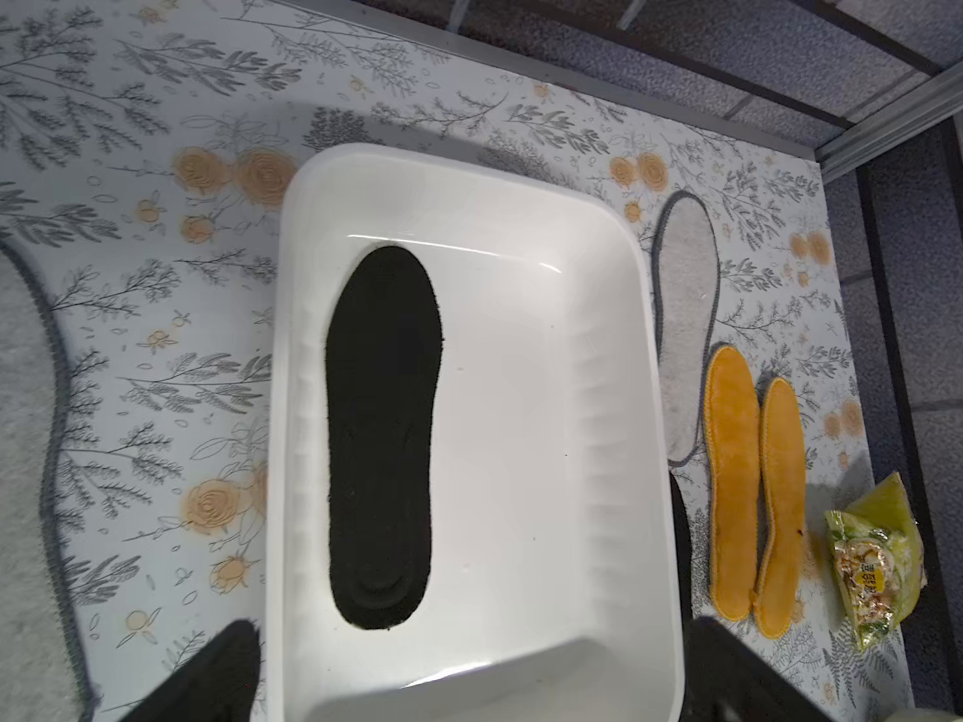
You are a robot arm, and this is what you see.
what in-plane offset gets the end effector aligned with the grey felt insole at (683, 253) in the wrist cam view
1: 21.4 cm to the left, 0.4 cm up
2: 21.4 cm to the right, 0.4 cm up
-> 2: 21.4 cm to the right, 0.4 cm up
Relative to the gripper, how far over to the left or right is the black insole at (384, 340)?
1: 5.5 cm to the right
2: 5.5 cm to the left
-> 2: 5.5 cm to the left
What's the approach distance from the fingertips to the black insole at (384, 340)?
1: 21.3 cm
2: 32.3 cm
-> 1: 21.3 cm
Along the direction of approach, how far does the grey felt insole at (683, 253) lie ahead of the tips?
1: 22.9 cm
2: 103.9 cm
3: 37.9 cm
4: 62.7 cm
-> 3: 37.9 cm
